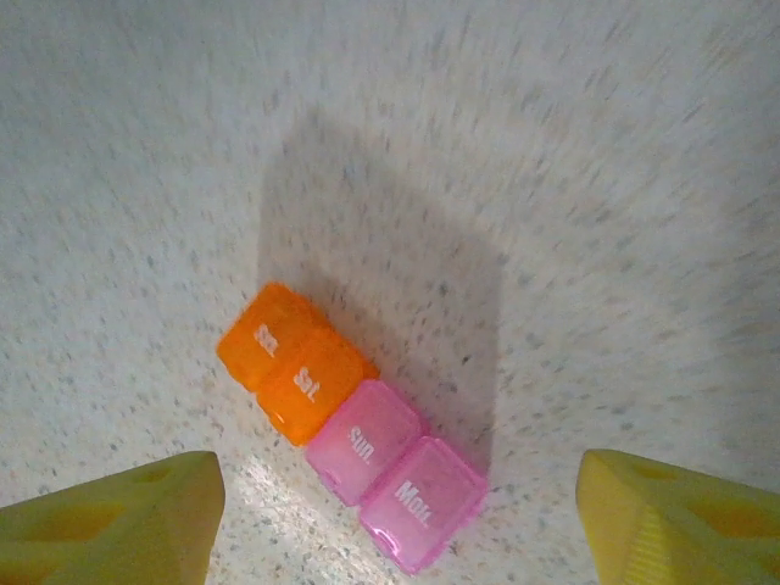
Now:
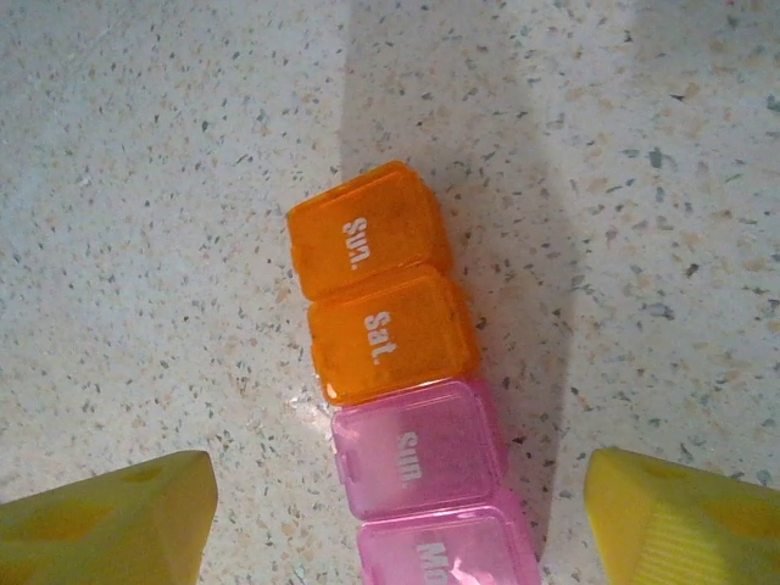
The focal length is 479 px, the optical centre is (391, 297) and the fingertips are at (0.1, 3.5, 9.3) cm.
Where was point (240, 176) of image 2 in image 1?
[177, 300]
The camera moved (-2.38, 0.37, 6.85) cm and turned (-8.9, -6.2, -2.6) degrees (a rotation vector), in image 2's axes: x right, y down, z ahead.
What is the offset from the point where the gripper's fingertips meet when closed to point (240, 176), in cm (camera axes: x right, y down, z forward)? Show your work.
Same point in image 1: (177, 300)
Lens distortion: small
With the camera's turn undone = (177, 300) rotated by (8.9, 6.2, 2.6) degrees = (236, 218)
Shift in y = 218 - 176 = 42 px
Pixels from centre = 218 - 297 = -79 px
Depth = (focal length * move down - pixels from centre * move ahead) / shift = (479 * 0.37 - (-79) * 6.85) / 42 = (177.23 - (-541.15)) / 42 = 718.38 / 42 = 17.1 cm
Right of the camera = (x - centre x) * depth / focal length = (240 - 391) * 17.1 / 479 = -5.4 cm
Down from the camera = (y - centre y) * depth / focal length = (176 - 297) * 17.1 / 479 = -4.3 cm
From the fingertips = (right, down, depth) - fingertips = (-5.4, -4.3, 17.1) - (0.1, 3.5, 9.3) = (-5.5, -7.8, 7.8) cm
Would the fingertips close on that exact spot? no
